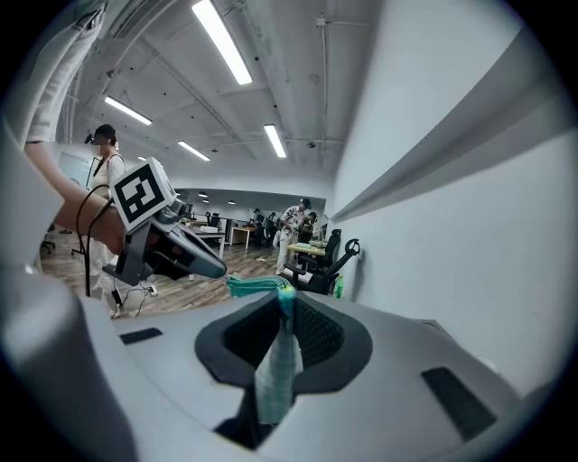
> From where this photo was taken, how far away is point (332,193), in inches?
approx. 154.5in
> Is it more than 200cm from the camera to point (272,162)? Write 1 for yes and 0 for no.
1
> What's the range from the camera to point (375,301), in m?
approx. 0.865m
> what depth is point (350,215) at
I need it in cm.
approx. 212.2cm
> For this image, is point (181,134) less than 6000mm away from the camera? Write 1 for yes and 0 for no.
1
